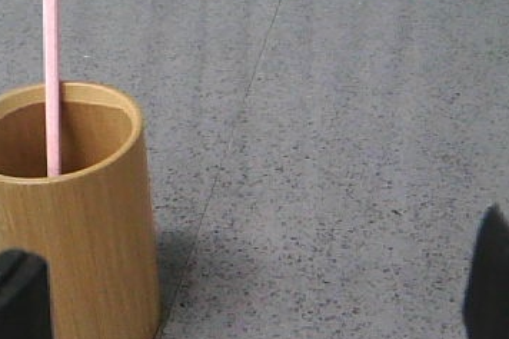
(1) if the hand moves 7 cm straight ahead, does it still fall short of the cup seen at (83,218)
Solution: yes
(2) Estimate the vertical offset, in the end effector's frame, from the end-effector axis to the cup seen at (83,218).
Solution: Go 3.2 in down.
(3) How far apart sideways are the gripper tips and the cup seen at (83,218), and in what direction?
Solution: Roughly 2.8 in left.
